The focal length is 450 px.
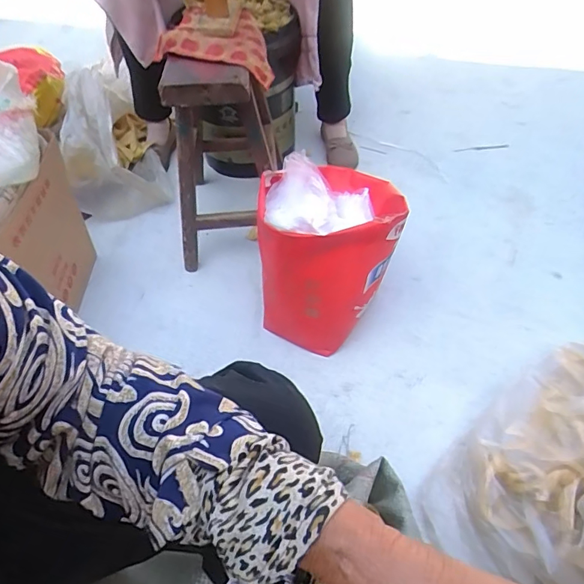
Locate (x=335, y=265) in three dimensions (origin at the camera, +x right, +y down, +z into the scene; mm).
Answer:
(69, -43, 723)

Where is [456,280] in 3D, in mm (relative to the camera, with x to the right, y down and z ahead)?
(365, -25, 1009)

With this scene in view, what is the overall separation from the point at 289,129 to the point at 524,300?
2.404 ft

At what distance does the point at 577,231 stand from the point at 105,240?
44.33 inches

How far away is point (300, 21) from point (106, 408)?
3.458ft

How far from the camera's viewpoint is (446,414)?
2.647 ft

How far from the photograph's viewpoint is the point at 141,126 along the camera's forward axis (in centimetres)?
125.5

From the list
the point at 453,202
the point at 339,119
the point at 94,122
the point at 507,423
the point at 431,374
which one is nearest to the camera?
the point at 507,423

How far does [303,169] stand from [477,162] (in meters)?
0.742

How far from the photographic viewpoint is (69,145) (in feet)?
3.305

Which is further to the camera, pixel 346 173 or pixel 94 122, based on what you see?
pixel 94 122

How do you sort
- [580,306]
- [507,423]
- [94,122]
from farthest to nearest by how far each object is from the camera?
[94,122], [580,306], [507,423]

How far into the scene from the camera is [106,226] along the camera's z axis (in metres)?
1.076

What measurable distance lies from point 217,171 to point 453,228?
643 millimetres

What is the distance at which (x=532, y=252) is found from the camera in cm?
106.5

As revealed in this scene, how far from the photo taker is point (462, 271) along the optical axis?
40.34 inches

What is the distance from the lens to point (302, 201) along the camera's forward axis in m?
0.759

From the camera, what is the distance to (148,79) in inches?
43.85

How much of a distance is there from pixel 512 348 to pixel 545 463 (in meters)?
0.273

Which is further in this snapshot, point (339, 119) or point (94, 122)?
point (339, 119)

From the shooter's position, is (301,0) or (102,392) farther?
(301,0)

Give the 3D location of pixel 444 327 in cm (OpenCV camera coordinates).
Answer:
(31.0, 7.1, 92.3)

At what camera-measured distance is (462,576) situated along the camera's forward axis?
0.656ft
